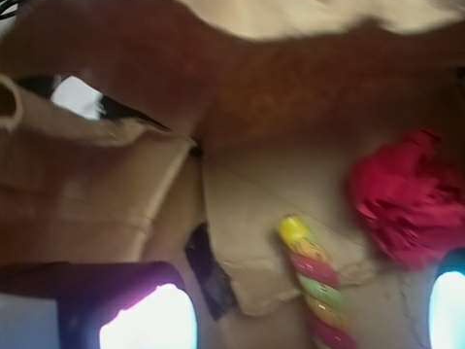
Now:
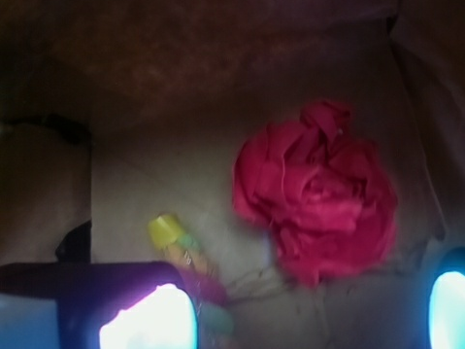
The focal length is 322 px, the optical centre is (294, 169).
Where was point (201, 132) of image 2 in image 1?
[299, 149]
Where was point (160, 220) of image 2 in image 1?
[291, 219]
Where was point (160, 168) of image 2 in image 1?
[266, 178]
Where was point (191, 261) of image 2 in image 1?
[318, 252]
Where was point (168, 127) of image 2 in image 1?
[271, 144]
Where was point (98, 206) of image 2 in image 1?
[213, 210]
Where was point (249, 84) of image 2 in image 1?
[338, 109]
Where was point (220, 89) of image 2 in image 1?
[315, 114]
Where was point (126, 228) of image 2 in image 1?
[240, 229]
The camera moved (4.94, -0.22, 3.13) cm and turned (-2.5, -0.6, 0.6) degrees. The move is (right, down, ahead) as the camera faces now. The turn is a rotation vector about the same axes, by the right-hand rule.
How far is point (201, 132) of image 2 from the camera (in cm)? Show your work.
In image 1: (299, 149)
Lens distortion: small
With the camera's turn undone = (299, 149) rotated by (2.5, 0.6, -0.6) degrees = (302, 135)
Shift in x = 302 − 201 = 101 px
Pixels from centre = 302 − 294 = 8 px
Depth = (focal length × move right − pixels from centre × move ahead) / shift = (322 × 4.94 − 8 × 3.13) / 101 = (1590.68 − 25.04) / 101 = 1565.64 / 101 = 15.5 cm
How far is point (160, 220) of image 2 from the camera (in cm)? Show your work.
In image 1: (291, 219)
Lens distortion: small
With the camera's turn undone = (291, 219) rotated by (2.5, 0.6, -0.6) degrees = (295, 205)
Shift in x = 295 − 160 = 135 px
Pixels from centre = 295 − 294 = 1 px
Depth = (focal length × move right − pixels from centre × move ahead) / shift = (322 × 4.94 − 1 × 3.13) / 135 = (1590.68 − 3.13) / 135 = 1587.55 / 135 = 11.8 cm
